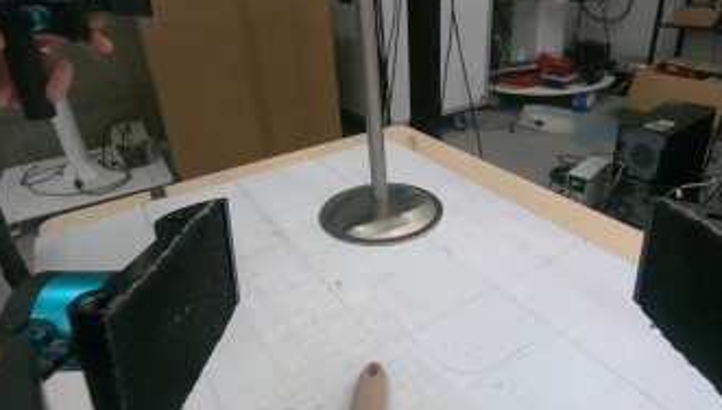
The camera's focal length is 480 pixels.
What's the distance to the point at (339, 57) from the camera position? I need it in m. 2.562 metres
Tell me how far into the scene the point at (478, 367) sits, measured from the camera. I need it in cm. 35.1 centimetres
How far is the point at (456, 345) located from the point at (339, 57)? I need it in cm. 237.8 centimetres
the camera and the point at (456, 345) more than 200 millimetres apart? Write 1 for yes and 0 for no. 1
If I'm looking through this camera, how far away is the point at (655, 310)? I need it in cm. 8.6 centimetres
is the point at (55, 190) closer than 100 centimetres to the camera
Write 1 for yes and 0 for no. 0
